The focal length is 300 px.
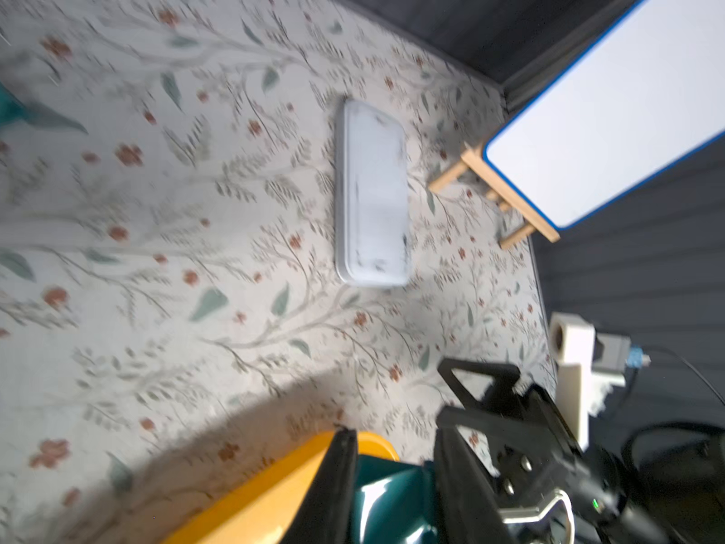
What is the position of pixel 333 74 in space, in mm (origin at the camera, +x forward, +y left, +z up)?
(383, 34, 230)

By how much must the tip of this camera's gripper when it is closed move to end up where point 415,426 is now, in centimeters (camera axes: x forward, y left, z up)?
(26.7, -5.6, -12.4)

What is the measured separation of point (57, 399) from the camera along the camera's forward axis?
218mm

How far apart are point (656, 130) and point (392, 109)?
32.9 centimetres

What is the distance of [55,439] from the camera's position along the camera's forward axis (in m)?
0.21

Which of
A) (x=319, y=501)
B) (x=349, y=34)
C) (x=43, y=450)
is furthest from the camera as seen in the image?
(x=349, y=34)

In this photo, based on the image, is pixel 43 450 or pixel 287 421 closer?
pixel 43 450

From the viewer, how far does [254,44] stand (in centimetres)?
33.3

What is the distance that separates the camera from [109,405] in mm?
230

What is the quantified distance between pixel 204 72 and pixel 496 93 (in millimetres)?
548

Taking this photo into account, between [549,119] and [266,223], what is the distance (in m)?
0.34

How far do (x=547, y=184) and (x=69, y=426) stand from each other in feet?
1.74

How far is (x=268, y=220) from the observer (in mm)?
311

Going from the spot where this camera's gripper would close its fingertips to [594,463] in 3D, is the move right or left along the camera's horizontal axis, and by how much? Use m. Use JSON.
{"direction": "right", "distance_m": 0.169}

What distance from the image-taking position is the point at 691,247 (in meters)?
0.44

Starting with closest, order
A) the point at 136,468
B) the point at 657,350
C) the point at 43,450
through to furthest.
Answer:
the point at 43,450 → the point at 136,468 → the point at 657,350

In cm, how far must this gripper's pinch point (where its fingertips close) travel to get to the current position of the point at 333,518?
3.5

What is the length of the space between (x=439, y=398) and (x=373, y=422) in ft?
0.34

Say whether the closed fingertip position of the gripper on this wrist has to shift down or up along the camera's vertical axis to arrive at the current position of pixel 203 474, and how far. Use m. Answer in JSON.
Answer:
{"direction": "down", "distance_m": 0.097}

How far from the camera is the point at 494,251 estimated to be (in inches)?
20.02

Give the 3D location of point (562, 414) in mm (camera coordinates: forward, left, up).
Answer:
(228, -159, -106)

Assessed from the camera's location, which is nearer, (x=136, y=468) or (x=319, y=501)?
(x=319, y=501)

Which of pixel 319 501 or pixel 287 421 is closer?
pixel 319 501

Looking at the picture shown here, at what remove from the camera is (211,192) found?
287 millimetres

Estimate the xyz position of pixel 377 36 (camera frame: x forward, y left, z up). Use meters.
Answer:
(0.439, -0.024, 0.318)

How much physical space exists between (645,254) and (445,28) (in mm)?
505

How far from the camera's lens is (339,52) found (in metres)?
0.40
